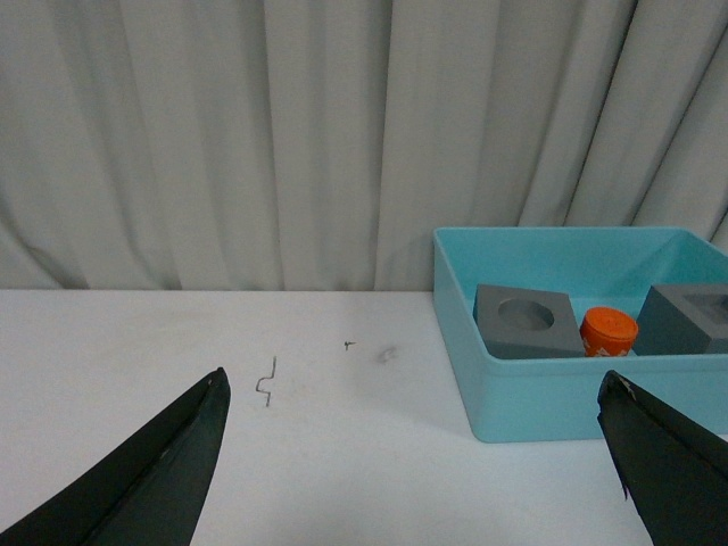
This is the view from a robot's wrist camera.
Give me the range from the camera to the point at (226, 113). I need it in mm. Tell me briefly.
Looking through the camera, the point at (226, 113) is about 461 mm away.

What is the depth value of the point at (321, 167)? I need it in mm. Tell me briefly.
The camera is separated from the point at (321, 167) by 496 mm.

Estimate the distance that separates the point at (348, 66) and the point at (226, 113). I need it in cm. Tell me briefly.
The 3D distance between the point at (348, 66) and the point at (226, 113) comes to 13.3 cm.

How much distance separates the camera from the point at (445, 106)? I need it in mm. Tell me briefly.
The point at (445, 106) lies at roughly 455 mm from the camera.

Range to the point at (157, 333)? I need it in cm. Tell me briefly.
The point at (157, 333) sits 52.4 cm from the camera.

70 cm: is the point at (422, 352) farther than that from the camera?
no

